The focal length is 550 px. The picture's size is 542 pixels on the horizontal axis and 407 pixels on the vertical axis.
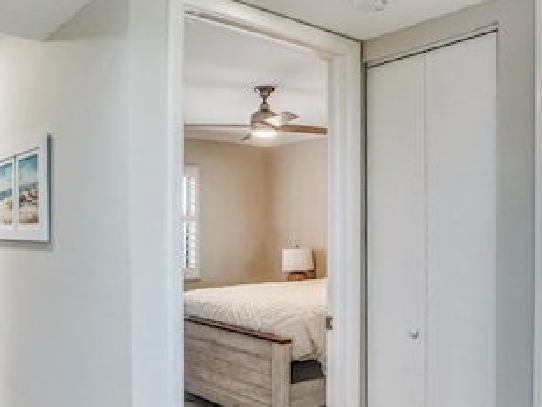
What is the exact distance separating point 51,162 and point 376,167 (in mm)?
1341

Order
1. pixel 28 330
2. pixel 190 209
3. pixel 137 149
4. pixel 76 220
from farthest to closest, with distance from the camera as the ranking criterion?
pixel 190 209 → pixel 28 330 → pixel 76 220 → pixel 137 149

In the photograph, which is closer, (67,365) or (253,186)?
(67,365)

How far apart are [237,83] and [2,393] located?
7.39 ft

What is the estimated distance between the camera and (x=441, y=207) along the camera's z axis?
81.4 inches

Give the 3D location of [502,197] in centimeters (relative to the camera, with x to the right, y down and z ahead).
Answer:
(78, -2, 185)

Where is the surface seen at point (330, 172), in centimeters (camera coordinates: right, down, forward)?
(26, -13, 237)

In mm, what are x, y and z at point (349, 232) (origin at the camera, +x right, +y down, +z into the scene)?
(332, 126, 2305)

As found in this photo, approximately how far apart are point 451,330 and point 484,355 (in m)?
0.15

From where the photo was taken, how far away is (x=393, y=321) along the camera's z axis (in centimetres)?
223

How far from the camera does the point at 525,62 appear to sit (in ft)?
5.97

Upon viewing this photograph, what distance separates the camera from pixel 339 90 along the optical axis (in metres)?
2.34

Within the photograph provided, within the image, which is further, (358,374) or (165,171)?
(358,374)

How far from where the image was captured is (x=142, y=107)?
5.81ft

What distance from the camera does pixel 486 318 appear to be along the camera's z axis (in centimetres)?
189

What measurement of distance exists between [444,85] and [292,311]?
2.03 metres

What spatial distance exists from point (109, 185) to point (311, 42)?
0.97 meters

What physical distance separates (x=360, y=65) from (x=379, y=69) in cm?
9

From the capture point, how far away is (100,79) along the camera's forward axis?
76.6 inches

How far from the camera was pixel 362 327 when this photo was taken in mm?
2329

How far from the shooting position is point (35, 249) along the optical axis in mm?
2435

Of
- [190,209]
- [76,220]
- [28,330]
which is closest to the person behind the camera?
[76,220]

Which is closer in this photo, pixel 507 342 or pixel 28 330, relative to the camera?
pixel 507 342
